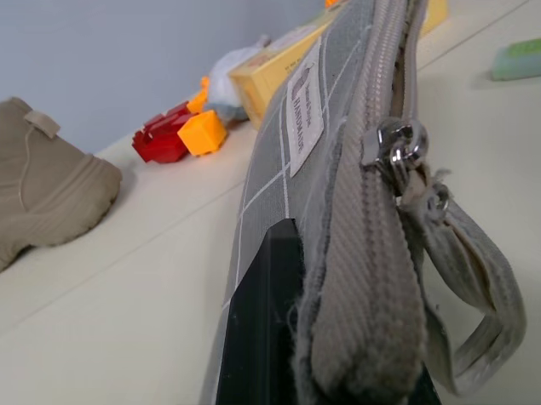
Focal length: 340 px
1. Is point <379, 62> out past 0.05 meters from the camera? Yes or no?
yes
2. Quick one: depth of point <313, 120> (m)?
0.113 meters or so.
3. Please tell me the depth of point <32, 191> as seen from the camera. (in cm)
The camera is 30.3 centimeters from point <32, 191>.
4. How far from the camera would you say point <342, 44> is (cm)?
Maybe 11.2 centimeters.
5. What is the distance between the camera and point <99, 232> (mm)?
The camera is 319 millimeters from point <99, 232>.
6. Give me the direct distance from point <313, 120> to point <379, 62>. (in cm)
3.8 centimeters or so.
